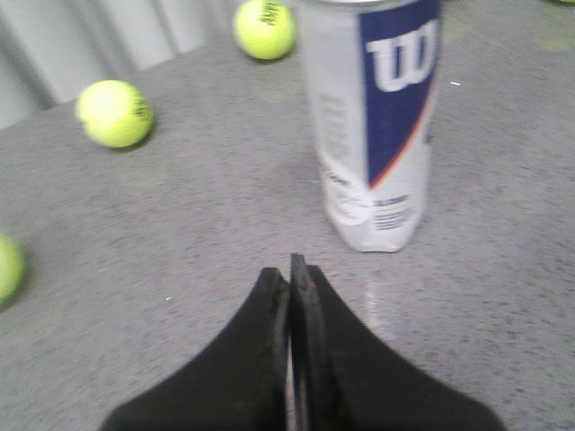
Estimate the distance between the camera and the spot at pixel [556, 152]. Answer: 0.377 m
I'd like the distance from the camera to the spot at pixel [225, 118]. Answer: 0.492 m
how far away is the spot at pixel [278, 118] from the camera in this shot Answer: 0.474 m
How far does the spot at pixel [85, 315] lie from the point of view of this shot? Answer: 0.359 m
distance from camera to the spot at pixel [280, 217]? Answer: 0.387 m
Which one is closer up, the spot at pixel [163, 255] or the spot at pixel [198, 356]? Answer: the spot at pixel [198, 356]
How distant is the spot at pixel [163, 255] from the spot at pixel [278, 118]? Answer: 0.190 m
